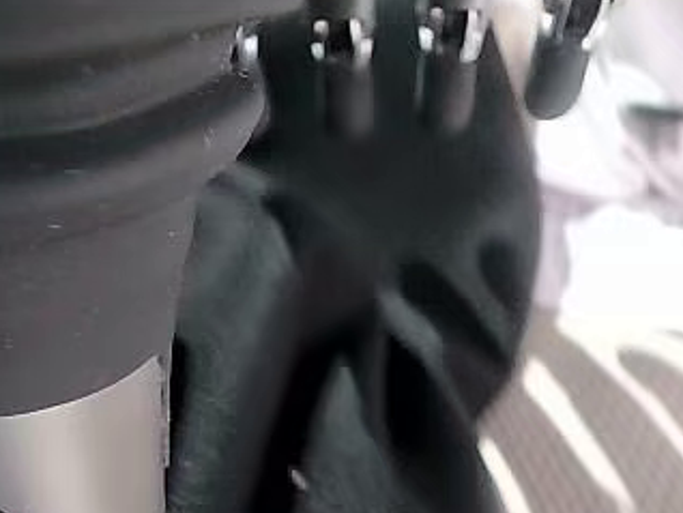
Work out which of the spot at pixel 132,295 and the spot at pixel 553,1 is closer to the camera. Answer in a sentence. -> Looking at the spot at pixel 132,295 and the spot at pixel 553,1, the camera sits closer to the spot at pixel 132,295.
From the camera's viewpoint, is the spot at pixel 325,9 closer in than the spot at pixel 9,462? -> No
What depth does the camera see the spot at pixel 179,198 at (cm)? Answer in a sentence. -> Seen from the camera, the spot at pixel 179,198 lies at a depth of 6.1 centimetres.
Give the depth of the spot at pixel 82,402 relative to the camera. Measure in cm. Answer in a sentence. -> The spot at pixel 82,402 appears at a camera distance of 6.3 centimetres.
